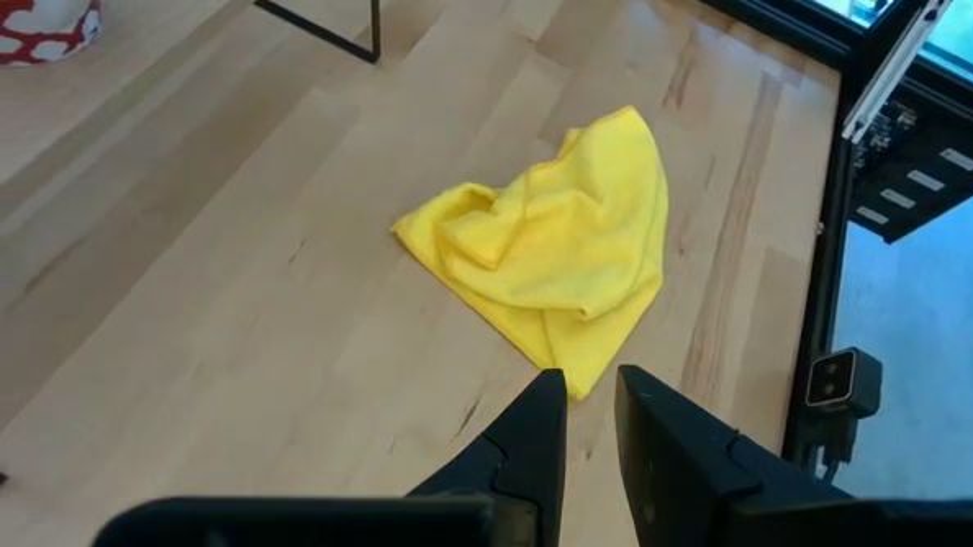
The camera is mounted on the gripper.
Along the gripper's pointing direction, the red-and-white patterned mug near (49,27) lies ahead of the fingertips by 7 inches.
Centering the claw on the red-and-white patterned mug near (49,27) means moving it 9 inches left and 4 inches up.
